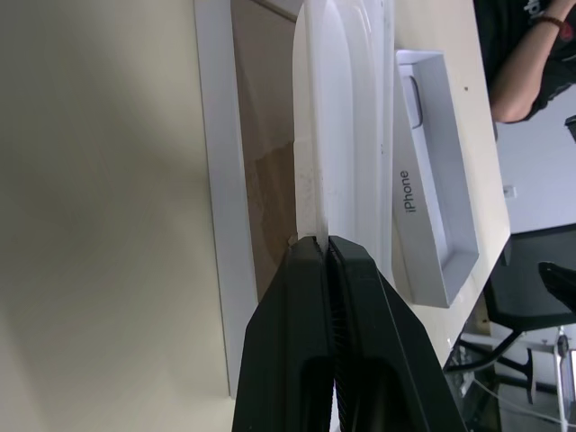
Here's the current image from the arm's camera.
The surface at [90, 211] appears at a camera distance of 0.100m.
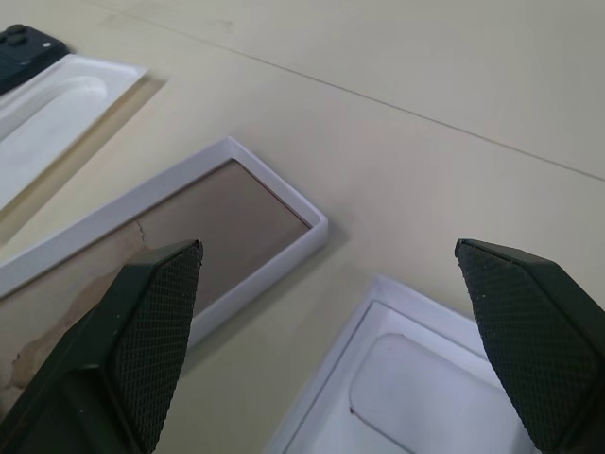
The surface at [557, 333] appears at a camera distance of 0.064m.
